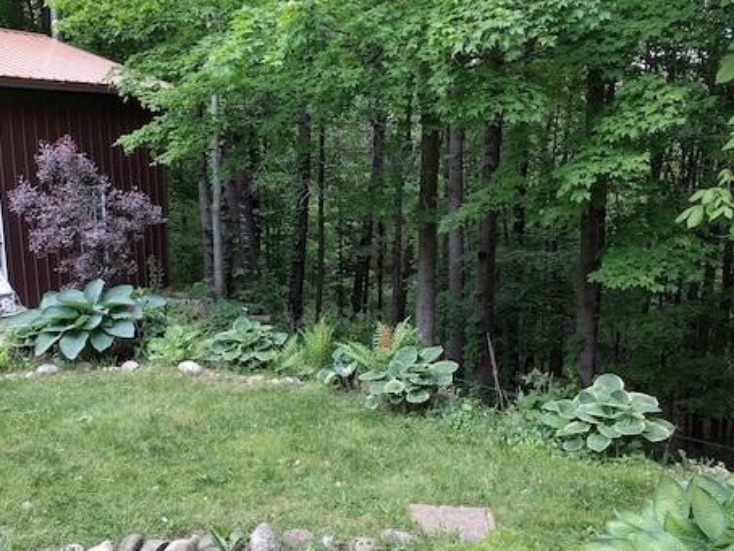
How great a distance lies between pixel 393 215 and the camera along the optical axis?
9.37 m

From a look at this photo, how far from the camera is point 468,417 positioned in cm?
462

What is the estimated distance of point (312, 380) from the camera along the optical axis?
5.56m

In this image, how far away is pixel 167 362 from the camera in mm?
5896

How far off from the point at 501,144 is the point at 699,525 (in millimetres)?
5905

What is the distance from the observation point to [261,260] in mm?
14649

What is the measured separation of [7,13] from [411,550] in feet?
49.9

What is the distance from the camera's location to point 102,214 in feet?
23.9

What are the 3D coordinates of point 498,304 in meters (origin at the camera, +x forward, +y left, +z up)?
(11.07, -2.17, -0.48)

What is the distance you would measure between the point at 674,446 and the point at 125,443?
25.3 ft

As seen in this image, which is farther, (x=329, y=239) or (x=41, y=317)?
(x=329, y=239)

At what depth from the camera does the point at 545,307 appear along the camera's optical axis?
11216mm

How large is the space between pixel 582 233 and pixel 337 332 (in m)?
3.78

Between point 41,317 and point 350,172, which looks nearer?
point 41,317

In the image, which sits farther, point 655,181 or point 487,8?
point 655,181

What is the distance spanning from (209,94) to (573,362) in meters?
5.35

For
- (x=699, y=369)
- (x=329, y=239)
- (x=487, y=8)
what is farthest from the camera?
(x=329, y=239)

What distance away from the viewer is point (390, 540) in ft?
9.64

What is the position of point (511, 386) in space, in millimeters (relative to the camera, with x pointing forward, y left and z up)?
(10990, -2365, -1830)

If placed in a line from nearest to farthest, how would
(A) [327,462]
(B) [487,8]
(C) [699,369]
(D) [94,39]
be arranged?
1. (A) [327,462]
2. (B) [487,8]
3. (C) [699,369]
4. (D) [94,39]

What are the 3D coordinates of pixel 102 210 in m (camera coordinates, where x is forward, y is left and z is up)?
(7.28, 2.92, 0.71)

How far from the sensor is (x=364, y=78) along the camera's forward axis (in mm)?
6302

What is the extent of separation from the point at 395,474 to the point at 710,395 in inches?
275
